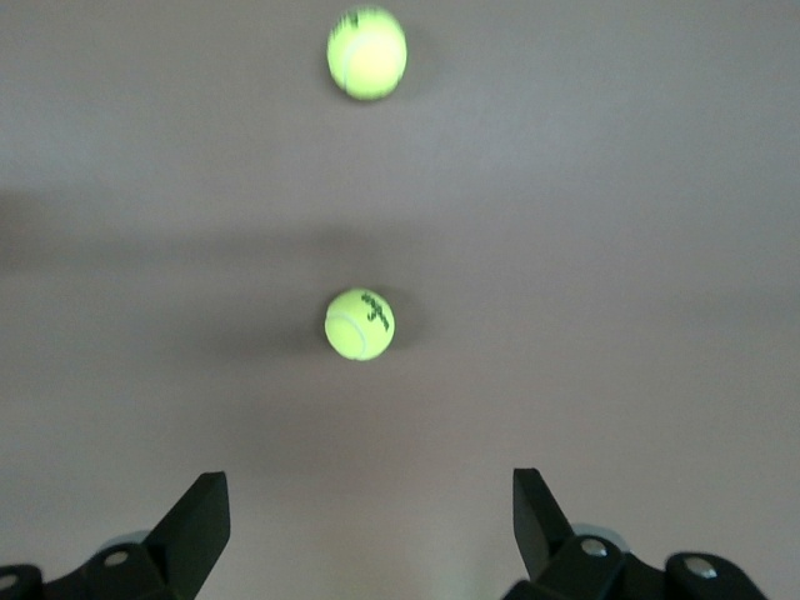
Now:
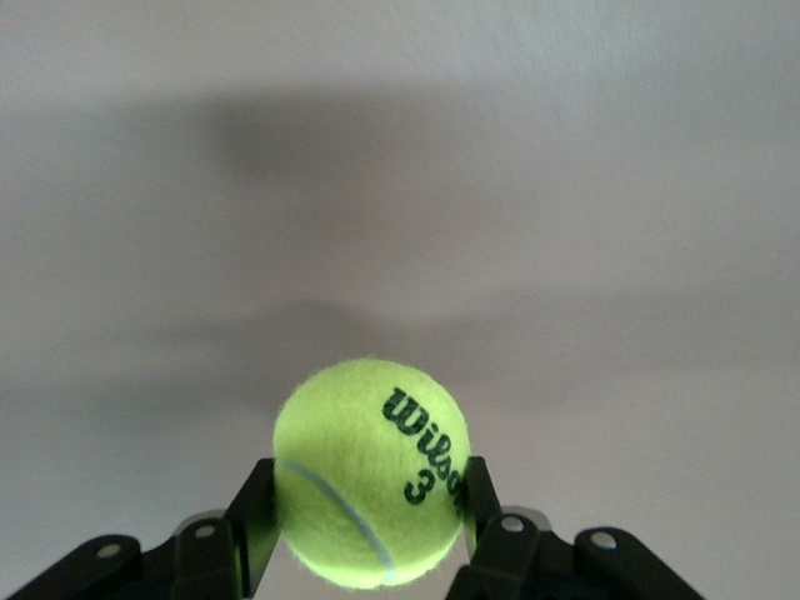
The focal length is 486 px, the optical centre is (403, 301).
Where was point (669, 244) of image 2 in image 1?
[476, 235]
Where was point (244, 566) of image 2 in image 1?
on the gripper
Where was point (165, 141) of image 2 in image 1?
[261, 188]
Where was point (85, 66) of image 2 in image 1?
[233, 158]
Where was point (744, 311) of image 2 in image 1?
[515, 268]
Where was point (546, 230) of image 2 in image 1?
[422, 228]
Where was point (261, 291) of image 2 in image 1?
[296, 256]
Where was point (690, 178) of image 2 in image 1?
[480, 206]
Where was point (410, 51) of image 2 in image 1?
[363, 155]
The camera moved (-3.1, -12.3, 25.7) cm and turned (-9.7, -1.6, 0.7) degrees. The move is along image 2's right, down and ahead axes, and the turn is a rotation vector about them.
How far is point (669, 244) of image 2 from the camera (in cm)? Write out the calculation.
Match in image 1: (476, 235)
Lens distortion: small
With the camera's turn undone = (476, 235) rotated by (9.7, 1.6, -0.7) degrees = (492, 147)
Parallax in x = 492 - 669 = -177 px
Pixels from centre = 492 - 403 = 89 px
Depth = (focal length × move right - pixels from centre × move ahead) / parallax = (486 × (-3.1) - 89 × 25.7) / (-177) = (-1506.6 - 2287.3) / (-177) = -3793.9 / (-177) = 21.4 cm
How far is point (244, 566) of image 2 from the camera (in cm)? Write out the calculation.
Match in image 1: it moves with the camera, so can't triangulate
Depth by eye ≈ 11.8 cm
